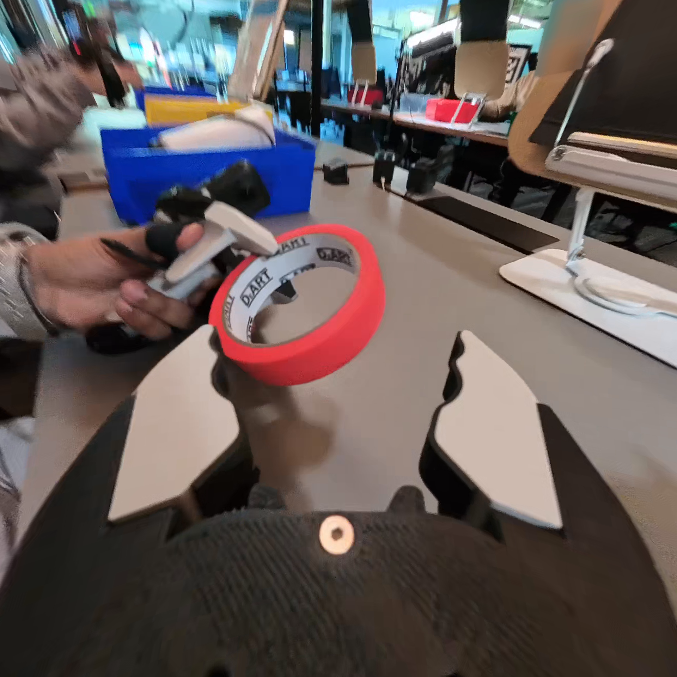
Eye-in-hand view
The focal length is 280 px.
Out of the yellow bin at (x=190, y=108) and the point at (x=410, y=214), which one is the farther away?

yellow bin at (x=190, y=108)

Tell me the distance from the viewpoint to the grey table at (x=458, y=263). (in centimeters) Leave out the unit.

39.8

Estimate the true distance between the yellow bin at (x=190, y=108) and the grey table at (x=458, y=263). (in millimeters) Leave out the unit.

778

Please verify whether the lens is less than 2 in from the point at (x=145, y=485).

no

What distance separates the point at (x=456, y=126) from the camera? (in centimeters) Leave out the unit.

176.2

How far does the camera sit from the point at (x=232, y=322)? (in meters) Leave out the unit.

0.156

